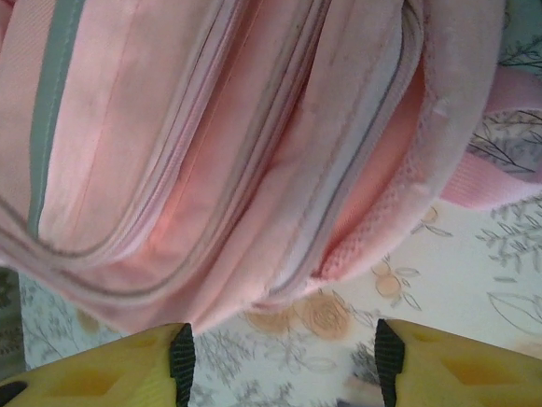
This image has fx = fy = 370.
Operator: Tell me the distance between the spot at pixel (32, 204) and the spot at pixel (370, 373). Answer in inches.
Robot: 7.5
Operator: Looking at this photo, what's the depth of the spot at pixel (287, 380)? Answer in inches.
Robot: 8.9
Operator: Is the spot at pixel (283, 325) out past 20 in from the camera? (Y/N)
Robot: N
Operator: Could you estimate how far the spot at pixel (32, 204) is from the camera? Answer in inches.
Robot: 6.7
